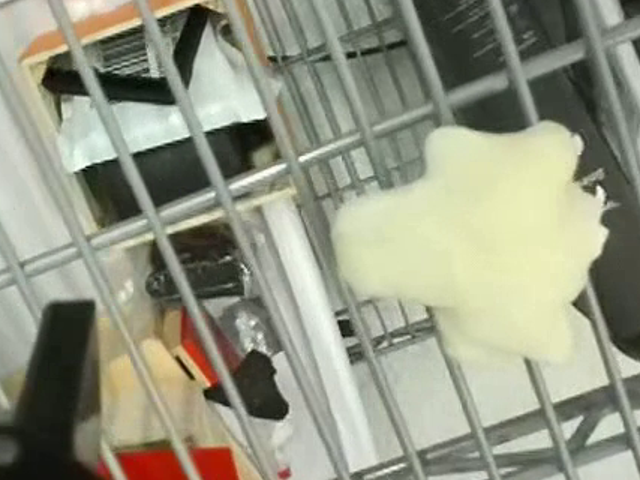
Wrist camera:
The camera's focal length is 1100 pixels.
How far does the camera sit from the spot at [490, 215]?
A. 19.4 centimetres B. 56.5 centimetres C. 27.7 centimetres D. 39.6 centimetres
C
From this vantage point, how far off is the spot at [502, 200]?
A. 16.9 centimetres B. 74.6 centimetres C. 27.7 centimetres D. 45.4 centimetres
C
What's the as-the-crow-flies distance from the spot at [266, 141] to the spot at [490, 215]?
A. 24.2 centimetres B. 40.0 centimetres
B
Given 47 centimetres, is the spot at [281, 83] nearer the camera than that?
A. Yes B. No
B
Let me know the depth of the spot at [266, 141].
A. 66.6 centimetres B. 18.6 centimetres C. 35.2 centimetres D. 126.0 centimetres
A
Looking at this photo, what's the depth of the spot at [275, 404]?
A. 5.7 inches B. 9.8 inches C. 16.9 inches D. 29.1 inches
D
